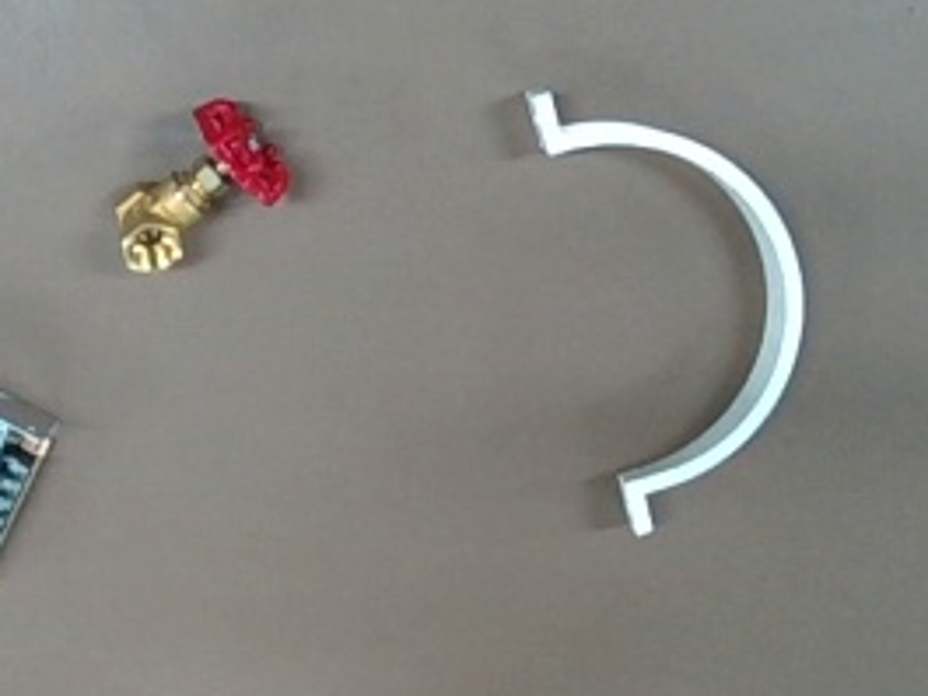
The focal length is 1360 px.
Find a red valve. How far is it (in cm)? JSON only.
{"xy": [246, 159], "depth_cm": 54.6}
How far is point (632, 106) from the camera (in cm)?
57.9
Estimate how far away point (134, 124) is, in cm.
59.1
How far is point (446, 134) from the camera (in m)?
0.585
